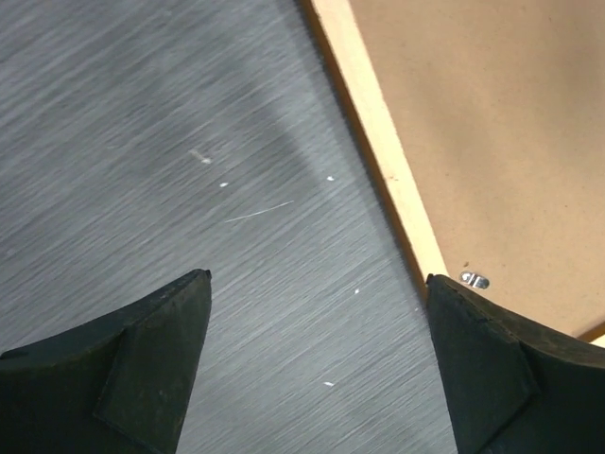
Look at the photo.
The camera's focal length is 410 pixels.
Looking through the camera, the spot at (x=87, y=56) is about 0.178 m away.
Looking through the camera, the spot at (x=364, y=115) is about 0.193 m away.
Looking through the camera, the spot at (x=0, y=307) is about 0.208 m away.
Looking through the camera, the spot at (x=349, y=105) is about 0.197 m away.
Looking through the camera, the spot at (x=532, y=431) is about 0.072 m away.
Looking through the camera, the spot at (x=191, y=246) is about 0.216 m away.
